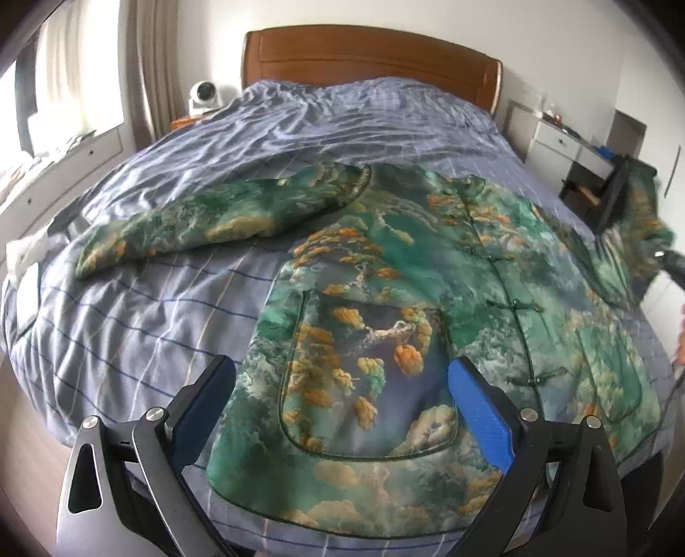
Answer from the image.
Tell me how far into the scene point [497, 130] sits, measured from the camera.
[A] 1085 millimetres [B] 2250 millimetres [C] 523 millimetres
A
I need the actual distance from point [402, 64] to point [235, 111], not the on-screen one.
[A] 587 millimetres [B] 4222 millimetres [C] 1133 millimetres [D] 2187 millimetres
C
whether point [393, 205] is farther from the viewer than point [402, 64]
[A] Yes [B] No
B
Does point [396, 334] fall at a range of less than 100 millimetres from the camera?
[A] Yes [B] No
B
What depth would a depth sensor at the camera report for point [175, 184]?
[A] 438 millimetres [B] 203 millimetres [C] 94 millimetres
A
